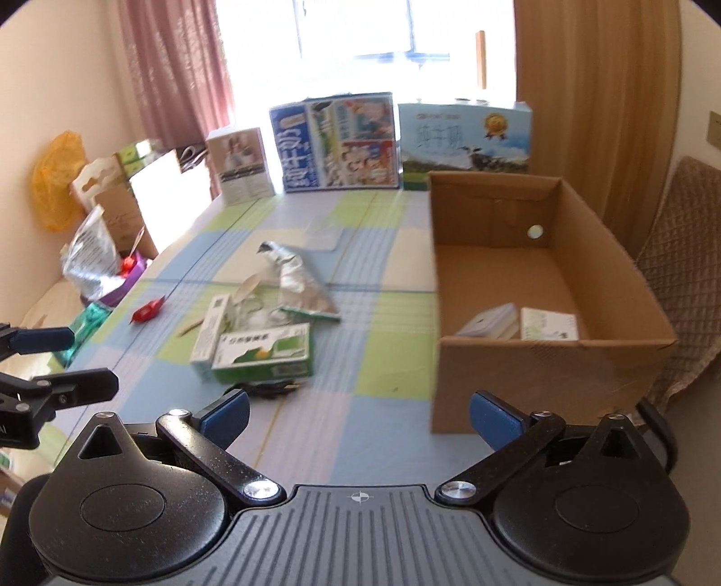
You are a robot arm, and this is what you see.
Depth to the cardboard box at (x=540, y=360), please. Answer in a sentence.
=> The cardboard box at (x=540, y=360) has a depth from the camera of 0.211 metres.
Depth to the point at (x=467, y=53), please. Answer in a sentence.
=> The point at (x=467, y=53) has a depth from the camera of 1.232 metres.
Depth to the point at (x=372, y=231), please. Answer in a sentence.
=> The point at (x=372, y=231) has a depth from the camera of 0.585 metres.
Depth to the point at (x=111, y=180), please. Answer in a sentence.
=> The point at (x=111, y=180) has a depth from the camera of 1.215 metres.
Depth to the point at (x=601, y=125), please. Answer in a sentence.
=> The point at (x=601, y=125) has a depth from the camera of 0.565 metres.
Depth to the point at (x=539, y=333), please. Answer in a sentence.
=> The point at (x=539, y=333) has a depth from the camera of 0.337 metres.
